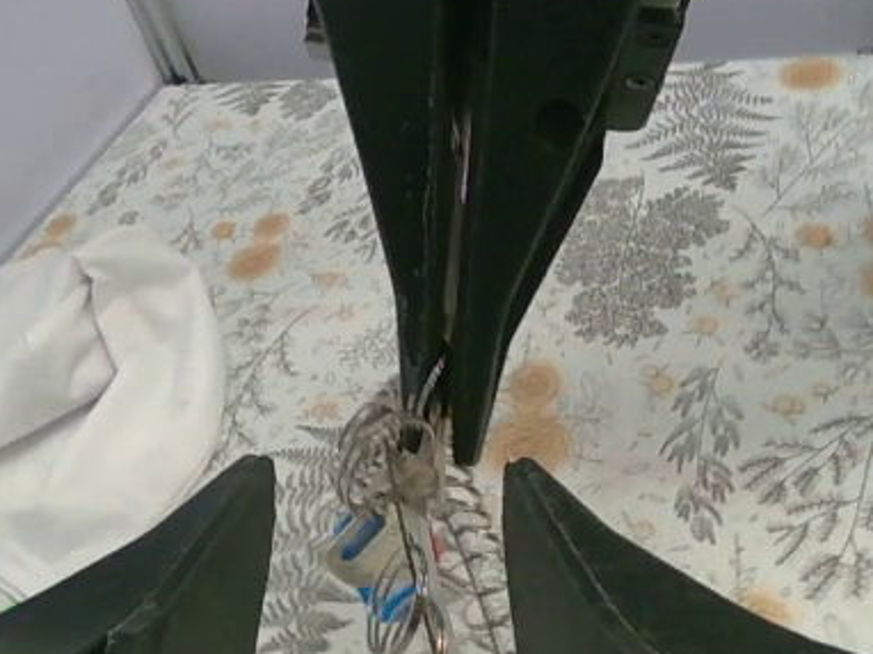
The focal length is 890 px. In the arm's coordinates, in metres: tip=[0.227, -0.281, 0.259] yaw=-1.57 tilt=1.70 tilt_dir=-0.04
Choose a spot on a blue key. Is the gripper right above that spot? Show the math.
Blue key: pixel (362, 545)
Going straight down, the gripper lands: below the picture
Gap right in the picture ≈ -0.014 m
Gap up in the picture ≈ 0.014 m
Picture right, in the arm's axes = (cos(yaw), sin(yaw)) = (cos(-1.57), sin(-1.57)) = (0.001, -1.000)
Picture up, in the arm's axes = (-sin(yaw), cos(yaw)) = (1.000, 0.001)
Move = gap right · picture right + gap up · picture up = -0.014 · (0.001, -1.000) + 0.014 · (1.000, 0.001) = (0.014, 0.014) m
Goal = tip + move = (0.227, -0.281) + (0.014, 0.014) = (0.241, -0.267) m
Length of the move = √(0.014² + 0.014²) = 0.01980 m
Lined up (within 0.02 m)? 0.01980 < 0.02, so yes
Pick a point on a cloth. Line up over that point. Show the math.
Cloth: pixel (12, 396)
Going straight down, the gripper lands: below the picture
Gap right in the picture ≈ -0.284 m
Gap up in the picture ≈ 0.278 m
Picture right, in the arm's axes = (cos(yaw), sin(yaw)) = (cos(-1.57), sin(-1.57)) = (0.001, -1.000)
Picture up, in the arm's axes = (-sin(yaw), cos(yaw)) = (1.000, 0.001)
Move = gap right · picture right + gap up · picture up = -0.284 · (0.001, -1.000) + 0.278 · (1.000, 0.001) = (0.278, 0.284) m
Goal = tip + move = (0.227, -0.281) + (0.278, 0.284) = (0.505, 0.003) m
Length of the move = √(0.278² + 0.284²) = 0.397 m
Lined up before moving (within 0.02 m)? 0.397 ≥ 0.02, so no
